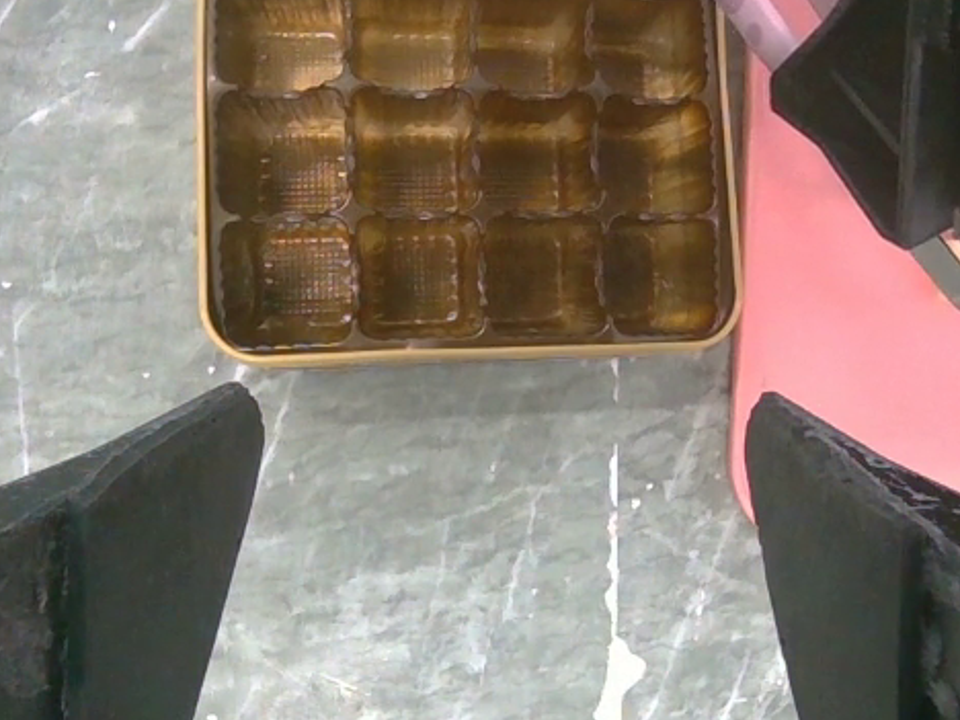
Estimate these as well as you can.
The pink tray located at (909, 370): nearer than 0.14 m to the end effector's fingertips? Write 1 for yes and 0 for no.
0
